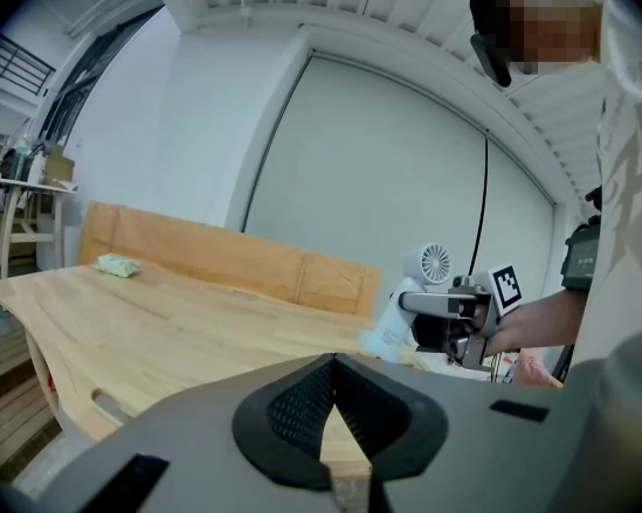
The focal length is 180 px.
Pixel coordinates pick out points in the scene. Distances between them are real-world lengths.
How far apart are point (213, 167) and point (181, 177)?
0.204 meters

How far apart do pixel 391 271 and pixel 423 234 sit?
1.231 feet

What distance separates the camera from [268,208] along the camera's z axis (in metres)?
1.081

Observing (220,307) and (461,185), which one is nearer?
(220,307)

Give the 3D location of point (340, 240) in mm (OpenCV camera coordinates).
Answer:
(127, -106, 1121)

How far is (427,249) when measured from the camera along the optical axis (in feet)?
0.707

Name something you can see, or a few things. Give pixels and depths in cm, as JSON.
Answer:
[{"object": "low wooden panel", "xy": [233, 263], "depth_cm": 82.0}, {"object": "large white wall", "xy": [340, 170], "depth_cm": 109.7}]

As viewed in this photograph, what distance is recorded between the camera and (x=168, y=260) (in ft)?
2.573

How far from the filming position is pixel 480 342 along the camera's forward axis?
173 millimetres

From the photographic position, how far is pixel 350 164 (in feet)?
3.607

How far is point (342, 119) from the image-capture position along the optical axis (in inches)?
42.43

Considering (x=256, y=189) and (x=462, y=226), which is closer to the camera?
(x=256, y=189)

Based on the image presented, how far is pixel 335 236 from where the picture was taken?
111.8 centimetres

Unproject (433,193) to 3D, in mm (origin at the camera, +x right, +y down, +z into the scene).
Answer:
(834, -487, 1152)

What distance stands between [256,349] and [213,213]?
0.758 metres

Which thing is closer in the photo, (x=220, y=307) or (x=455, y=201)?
(x=220, y=307)

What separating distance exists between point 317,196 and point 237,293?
73.6 cm

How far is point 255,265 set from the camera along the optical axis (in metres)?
0.834
